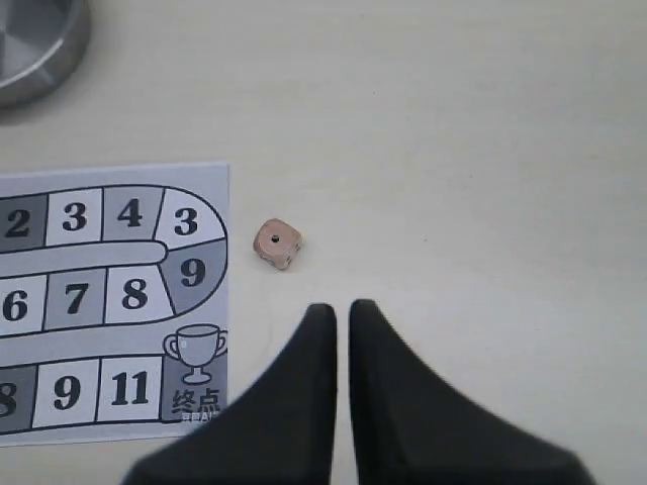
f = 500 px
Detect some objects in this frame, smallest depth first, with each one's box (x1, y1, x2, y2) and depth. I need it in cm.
small brown cube: [253, 218, 302, 270]; 37.7 cm
silver metal bowl: [0, 0, 91, 108]; 45.3 cm

